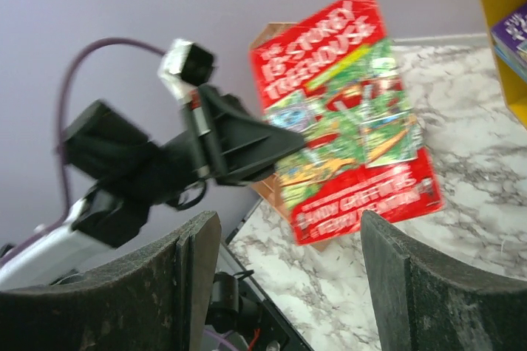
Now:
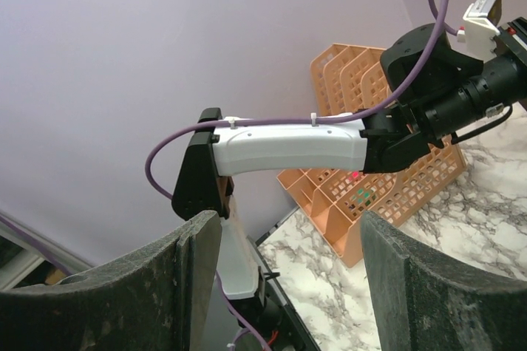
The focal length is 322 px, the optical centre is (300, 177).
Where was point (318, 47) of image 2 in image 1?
[253, 29]
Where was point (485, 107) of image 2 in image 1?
moved
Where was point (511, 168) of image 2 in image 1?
[461, 127]
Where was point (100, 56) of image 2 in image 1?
[5, 72]
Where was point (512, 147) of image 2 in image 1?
[460, 105]
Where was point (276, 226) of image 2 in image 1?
[244, 221]
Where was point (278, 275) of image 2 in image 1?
[252, 272]
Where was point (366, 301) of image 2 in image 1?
[341, 282]
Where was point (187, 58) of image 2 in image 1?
[110, 61]
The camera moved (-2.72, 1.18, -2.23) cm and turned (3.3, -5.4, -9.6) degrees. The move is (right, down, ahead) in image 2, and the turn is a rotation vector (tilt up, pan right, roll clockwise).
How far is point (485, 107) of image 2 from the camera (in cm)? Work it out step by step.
Same point in image 1: it moved, so can't triangulate
Estimated depth ≈ 34.6 cm
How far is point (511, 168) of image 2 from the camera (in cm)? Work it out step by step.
Same point in image 1: (461, 127)
Lens distortion: small
Without the rotation = (461, 127) rotated by (-3.3, 5.4, 9.6) degrees = (505, 175)
Parallax in y = 175 − 168 = 7 px, too small to triangulate
Estimated depth ≈ 59.9 cm
